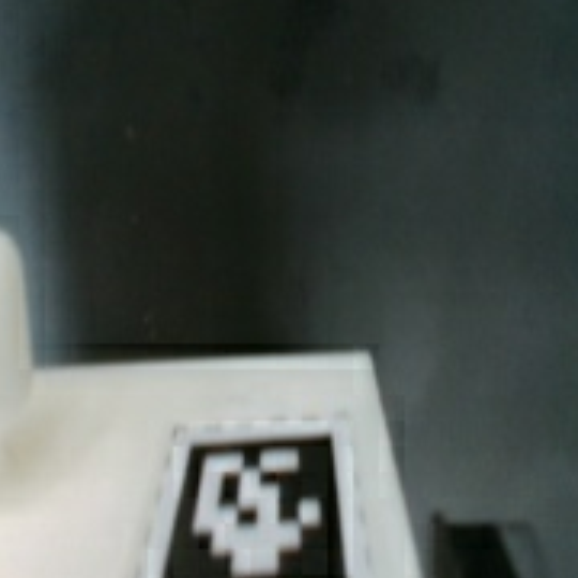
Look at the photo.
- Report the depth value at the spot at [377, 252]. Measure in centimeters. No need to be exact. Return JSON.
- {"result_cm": 13}
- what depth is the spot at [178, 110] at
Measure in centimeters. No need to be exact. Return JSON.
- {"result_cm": 13}
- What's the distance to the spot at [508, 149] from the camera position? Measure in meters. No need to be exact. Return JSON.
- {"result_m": 0.13}
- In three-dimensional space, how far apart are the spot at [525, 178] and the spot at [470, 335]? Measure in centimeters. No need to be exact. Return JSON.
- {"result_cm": 3}
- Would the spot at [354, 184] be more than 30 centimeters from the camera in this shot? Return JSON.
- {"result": false}
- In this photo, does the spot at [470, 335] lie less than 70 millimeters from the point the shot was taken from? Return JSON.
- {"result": false}
